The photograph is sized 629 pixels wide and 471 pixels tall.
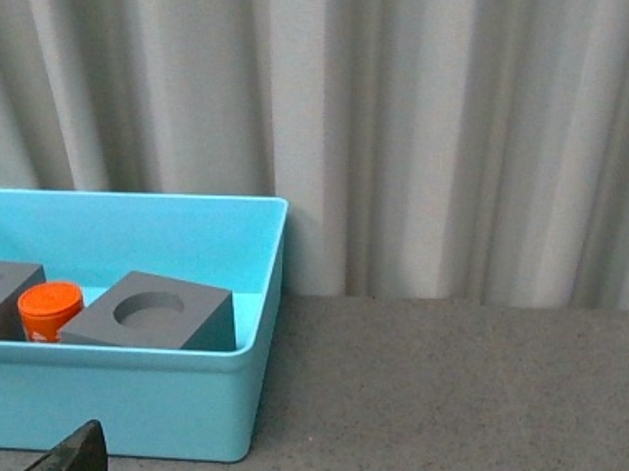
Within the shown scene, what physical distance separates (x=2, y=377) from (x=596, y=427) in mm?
415

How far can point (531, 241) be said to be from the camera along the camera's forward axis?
625 millimetres

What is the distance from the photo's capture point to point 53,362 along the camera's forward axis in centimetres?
40.0

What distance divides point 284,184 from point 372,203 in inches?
3.64

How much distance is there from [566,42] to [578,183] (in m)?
0.118

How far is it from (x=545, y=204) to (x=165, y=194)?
0.344 meters

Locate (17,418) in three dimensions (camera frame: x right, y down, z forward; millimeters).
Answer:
(-198, 122, 429)

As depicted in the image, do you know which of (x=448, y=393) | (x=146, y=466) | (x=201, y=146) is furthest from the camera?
(x=201, y=146)

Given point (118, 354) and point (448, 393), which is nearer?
point (118, 354)

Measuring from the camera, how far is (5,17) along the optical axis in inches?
22.54

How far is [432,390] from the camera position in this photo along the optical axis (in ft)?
1.685

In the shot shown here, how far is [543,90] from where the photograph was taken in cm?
57.6

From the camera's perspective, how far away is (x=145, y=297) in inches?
19.23

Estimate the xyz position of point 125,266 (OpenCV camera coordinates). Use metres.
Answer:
(-0.183, 0.030, 0.637)

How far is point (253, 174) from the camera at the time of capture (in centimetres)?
63.2

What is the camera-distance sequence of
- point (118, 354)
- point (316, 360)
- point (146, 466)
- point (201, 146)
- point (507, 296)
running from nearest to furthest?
point (118, 354)
point (146, 466)
point (316, 360)
point (201, 146)
point (507, 296)

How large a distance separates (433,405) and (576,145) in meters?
0.252

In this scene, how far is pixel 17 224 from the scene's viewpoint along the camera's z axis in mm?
626

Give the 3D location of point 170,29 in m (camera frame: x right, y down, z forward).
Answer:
(-0.117, -0.167, 0.551)

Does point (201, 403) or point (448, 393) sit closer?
point (201, 403)

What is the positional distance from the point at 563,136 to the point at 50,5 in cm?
43.3

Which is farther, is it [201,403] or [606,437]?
[606,437]

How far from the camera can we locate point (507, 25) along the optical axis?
56.2 centimetres
